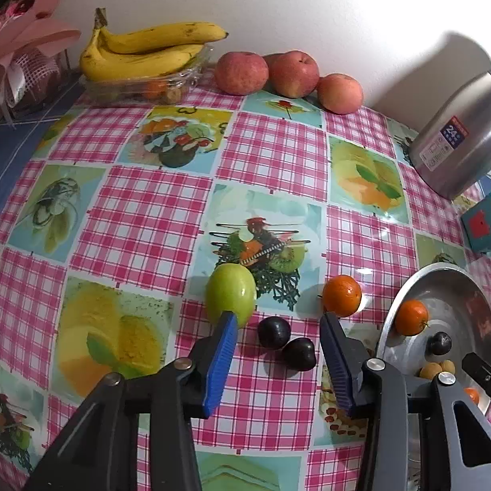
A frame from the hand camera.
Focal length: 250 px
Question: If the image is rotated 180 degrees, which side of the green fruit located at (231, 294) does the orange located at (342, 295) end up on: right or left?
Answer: left

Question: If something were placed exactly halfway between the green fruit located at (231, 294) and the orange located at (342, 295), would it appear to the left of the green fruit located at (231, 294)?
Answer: no

